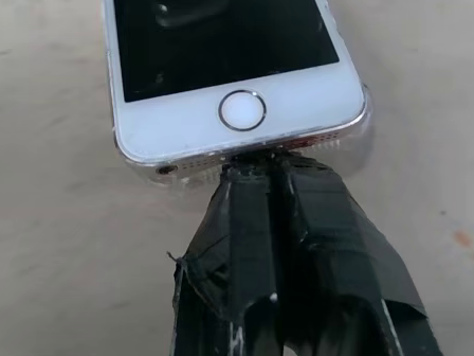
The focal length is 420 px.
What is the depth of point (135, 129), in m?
0.097
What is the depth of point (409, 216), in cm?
10.0
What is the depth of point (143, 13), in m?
0.111
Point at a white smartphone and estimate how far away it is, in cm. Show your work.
Pixel: (230, 61)
Opposite edges: (105, 31), (327, 5)
Size in the image = √((327 − 105)² + (31 − 5)²) = 224 px
Actual size ≈ 5.9 cm
Depth = focal length × actual size / size in the image = 420 × 5.9 / 224 = 11.1 cm
